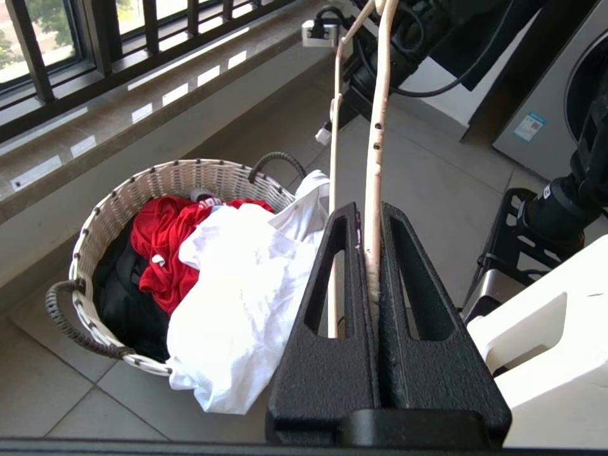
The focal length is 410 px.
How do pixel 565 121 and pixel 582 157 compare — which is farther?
pixel 565 121

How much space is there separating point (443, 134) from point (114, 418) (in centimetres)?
137.8

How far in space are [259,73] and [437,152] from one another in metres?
0.695

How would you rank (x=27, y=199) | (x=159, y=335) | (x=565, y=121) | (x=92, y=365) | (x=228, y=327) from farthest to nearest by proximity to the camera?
(x=565, y=121)
(x=92, y=365)
(x=27, y=199)
(x=159, y=335)
(x=228, y=327)

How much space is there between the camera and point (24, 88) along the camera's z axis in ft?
2.583

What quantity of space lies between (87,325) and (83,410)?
13.47 inches

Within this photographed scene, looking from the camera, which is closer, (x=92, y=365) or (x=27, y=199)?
(x=27, y=199)

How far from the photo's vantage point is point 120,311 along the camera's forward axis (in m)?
0.617

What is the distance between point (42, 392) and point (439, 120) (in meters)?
1.452

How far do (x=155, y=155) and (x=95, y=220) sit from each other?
39.6cm

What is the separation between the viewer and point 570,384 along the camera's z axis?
0.939 ft

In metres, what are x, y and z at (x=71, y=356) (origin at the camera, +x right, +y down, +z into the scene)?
(-0.464, 0.257, 0.843)

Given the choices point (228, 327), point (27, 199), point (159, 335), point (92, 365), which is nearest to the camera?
point (228, 327)

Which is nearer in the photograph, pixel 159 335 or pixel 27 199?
pixel 159 335

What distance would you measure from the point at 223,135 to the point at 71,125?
467mm

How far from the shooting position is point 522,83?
1.516 metres

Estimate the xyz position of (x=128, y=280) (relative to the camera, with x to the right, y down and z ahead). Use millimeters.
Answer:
(-263, 80, 633)

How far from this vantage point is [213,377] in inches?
21.25

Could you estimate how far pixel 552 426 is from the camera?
1.052ft

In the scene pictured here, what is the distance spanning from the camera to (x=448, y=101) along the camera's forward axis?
4.910 ft

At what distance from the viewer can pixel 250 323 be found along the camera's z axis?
0.547 m

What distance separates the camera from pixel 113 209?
0.691 meters

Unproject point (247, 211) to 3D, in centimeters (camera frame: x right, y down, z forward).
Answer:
(-8.9, -2.6, 66.6)
